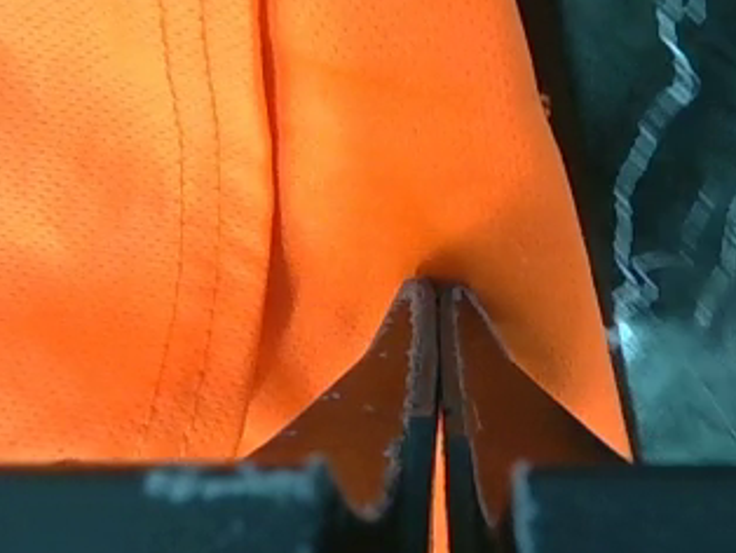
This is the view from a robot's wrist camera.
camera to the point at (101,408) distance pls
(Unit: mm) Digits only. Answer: 160
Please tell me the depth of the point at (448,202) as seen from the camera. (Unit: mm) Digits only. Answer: 132
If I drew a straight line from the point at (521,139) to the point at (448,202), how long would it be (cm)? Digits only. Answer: 1.4
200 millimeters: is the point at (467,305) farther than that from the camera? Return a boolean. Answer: False
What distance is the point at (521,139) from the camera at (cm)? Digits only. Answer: 12.6
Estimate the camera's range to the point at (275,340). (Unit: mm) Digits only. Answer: 155
